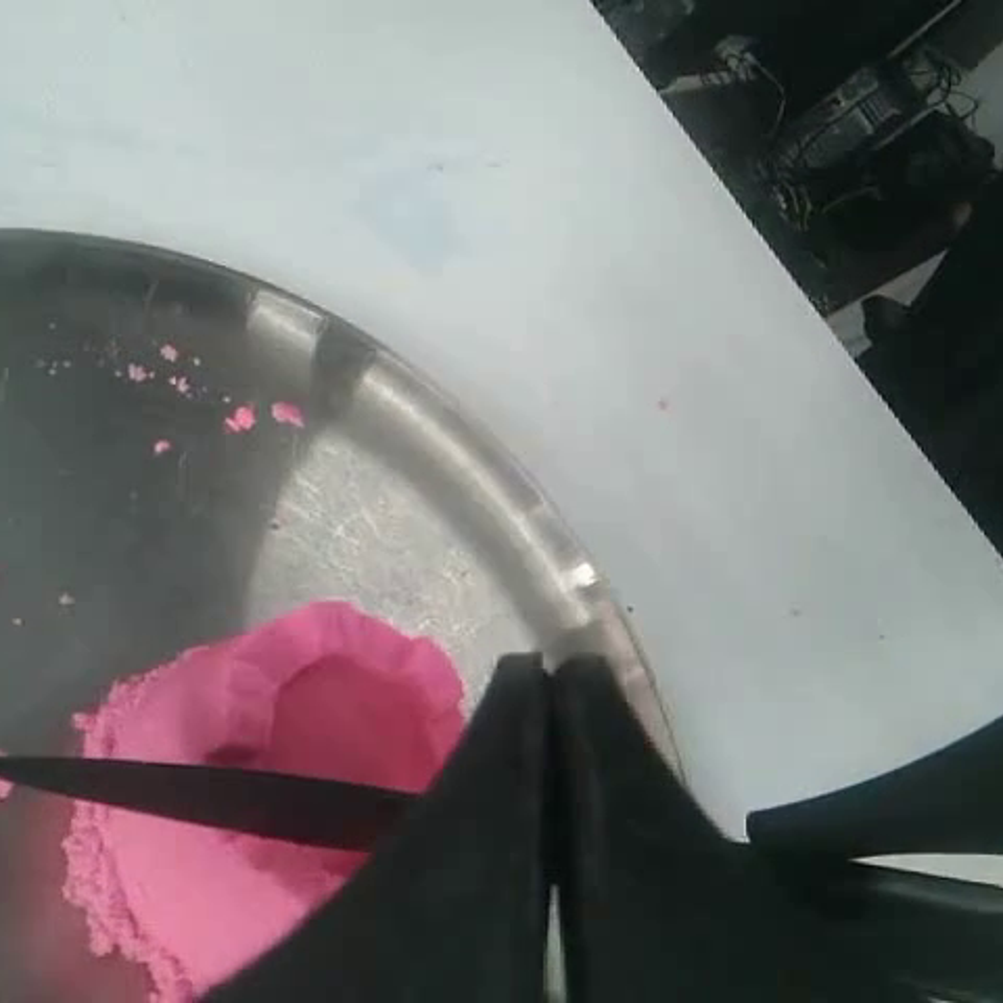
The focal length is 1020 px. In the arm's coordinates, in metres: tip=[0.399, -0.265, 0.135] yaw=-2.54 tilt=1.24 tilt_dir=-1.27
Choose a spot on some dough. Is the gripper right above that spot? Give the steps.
Dough: at (220, 878)
Where the gripper would land: (160, 956)
Offset right in the picture ≈ 0.002 m
Offset up in the picture ≈ 0.011 m
Picture right, in the arm's axes = (cos(yaw), sin(yaw)) = (cos(-2.54), sin(-2.54)) = (-0.824, -0.566)
Picture up, in the arm's axes = (-sin(yaw), cos(yaw)) = (0.566, -0.824)
Move = offset right × picture right + offset up × picture up = 0.002 × (-0.824, -0.566) + 0.011 × (0.566, -0.824) = (0.005, -0.010) m
New position = tip + move = (0.399, -0.265) + (0.005, -0.010) = (0.404, -0.275) m
Distance to move = √(0.005² + (-0.010)²) = 0.011 m
Lined up (within 0.02 m)? 0.011 < 0.02, so yes
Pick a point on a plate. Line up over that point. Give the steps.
Plate: at (416, 429)
Where the gripper would land: (160, 956)
Offset right in the picture ≈ 0.034 m
Offset up in the picture ≈ 0.145 m
Picture right, in the arm's axes = (cos(yaw), sin(yaw)) = (cos(-2.54), sin(-2.54)) = (-0.824, -0.566)
Picture up, in the arm's axes = (-sin(yaw), cos(yaw)) = (0.566, -0.824)
Move = offset right × picture right + offset up × picture up = 0.034 × (-0.824, -0.566) + 0.145 × (0.566, -0.824) = (0.054, -0.139) m
New position = tip + move = (0.399, -0.265) + (0.054, -0.139) = (0.453, -0.404) m
Distance to move = √(0.054² + (-0.139)²) = 0.149 m
Lined up already (within 0.02 m)? 0.149 ≥ 0.02, so no
